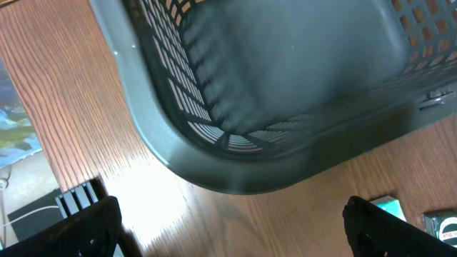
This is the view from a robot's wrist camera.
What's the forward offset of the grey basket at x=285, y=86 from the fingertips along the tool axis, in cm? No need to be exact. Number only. 33
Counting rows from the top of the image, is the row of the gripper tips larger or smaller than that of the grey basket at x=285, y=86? larger
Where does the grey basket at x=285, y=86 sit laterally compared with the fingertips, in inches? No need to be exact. 4 right
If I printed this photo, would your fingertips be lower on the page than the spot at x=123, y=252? no
